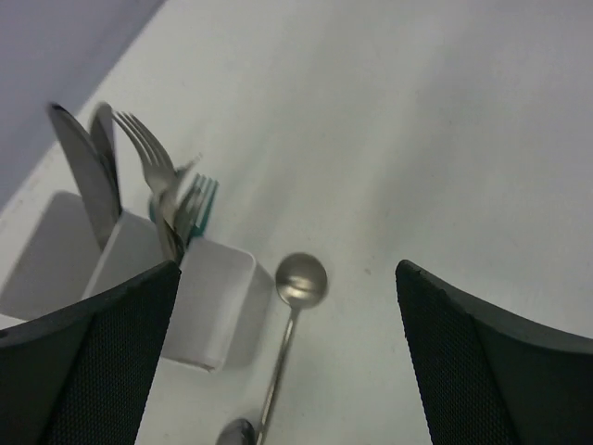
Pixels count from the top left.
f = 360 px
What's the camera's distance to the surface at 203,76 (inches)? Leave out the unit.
19.2
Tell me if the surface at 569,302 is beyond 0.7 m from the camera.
No.
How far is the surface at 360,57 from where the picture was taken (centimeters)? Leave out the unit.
45.4
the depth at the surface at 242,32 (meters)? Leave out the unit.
0.507
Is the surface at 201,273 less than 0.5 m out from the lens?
Yes.
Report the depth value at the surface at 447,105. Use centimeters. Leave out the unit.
40.6
